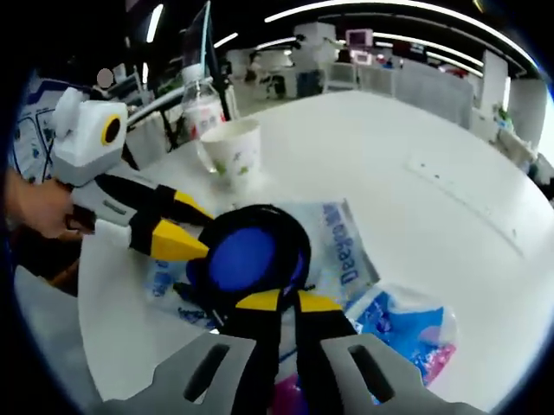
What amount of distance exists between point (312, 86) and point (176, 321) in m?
3.544

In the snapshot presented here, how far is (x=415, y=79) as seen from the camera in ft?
1.955

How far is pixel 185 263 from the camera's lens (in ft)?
0.530

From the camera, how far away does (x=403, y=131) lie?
0.342 meters

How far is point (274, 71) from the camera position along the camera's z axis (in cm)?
318.4

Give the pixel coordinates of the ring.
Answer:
(245, 258)

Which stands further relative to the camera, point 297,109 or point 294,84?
point 294,84

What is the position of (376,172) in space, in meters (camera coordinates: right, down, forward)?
(0.133, -0.055, 0.239)

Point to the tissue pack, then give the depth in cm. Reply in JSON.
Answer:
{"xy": [351, 251], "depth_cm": 13.6}

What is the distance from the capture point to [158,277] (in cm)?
14.6

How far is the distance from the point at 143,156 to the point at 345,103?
1538 millimetres

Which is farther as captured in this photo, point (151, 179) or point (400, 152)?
point (151, 179)

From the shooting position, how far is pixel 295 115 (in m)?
0.446

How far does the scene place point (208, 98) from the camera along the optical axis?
0.673 feet

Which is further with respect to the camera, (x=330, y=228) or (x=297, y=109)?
(x=297, y=109)

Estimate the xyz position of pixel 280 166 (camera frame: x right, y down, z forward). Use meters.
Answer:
(-0.008, -0.066, 0.271)

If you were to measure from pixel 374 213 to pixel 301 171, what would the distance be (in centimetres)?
11.7

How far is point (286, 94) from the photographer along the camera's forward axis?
138.95 inches

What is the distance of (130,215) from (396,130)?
1.907ft
